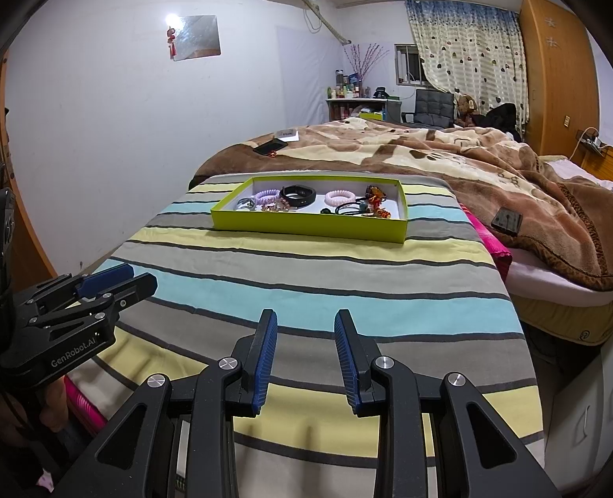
The spot at pixel (263, 141) sits deeper in the scene than the spot at pixel (230, 218), by 0.70 m.
Comparing the spot at pixel (295, 215) and the spot at pixel (414, 349), the more distant object is the spot at pixel (295, 215).
Along the camera's viewing axis, the spot at pixel (276, 328) is 0.11 m out.
Between the spot at pixel (295, 215) and the spot at pixel (414, 349), the distance is 0.21 m.
As for the spot at pixel (494, 173) and the spot at pixel (276, 194), the farther away is the spot at pixel (494, 173).
Measured point to point, the spot at pixel (494, 173) and the spot at pixel (276, 328) are 1.01 m apart.
